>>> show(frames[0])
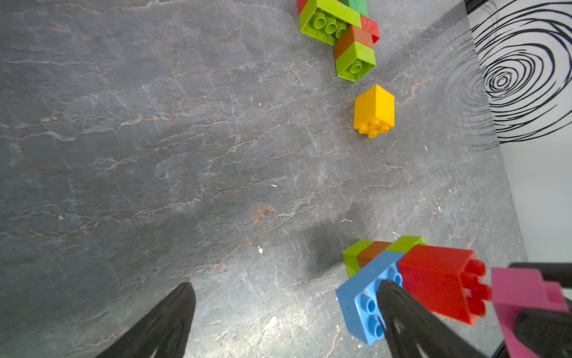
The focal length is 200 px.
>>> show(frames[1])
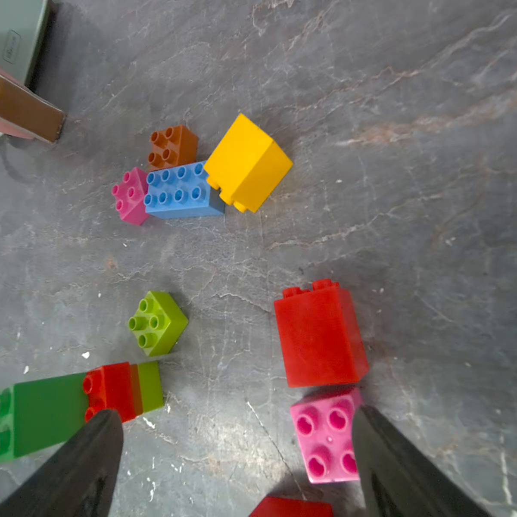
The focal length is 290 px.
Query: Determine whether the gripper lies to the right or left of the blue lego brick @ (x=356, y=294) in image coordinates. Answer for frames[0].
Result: Left
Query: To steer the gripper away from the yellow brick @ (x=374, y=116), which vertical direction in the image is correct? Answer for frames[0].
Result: Down
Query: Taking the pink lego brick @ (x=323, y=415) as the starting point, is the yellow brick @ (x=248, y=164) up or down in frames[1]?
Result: Up
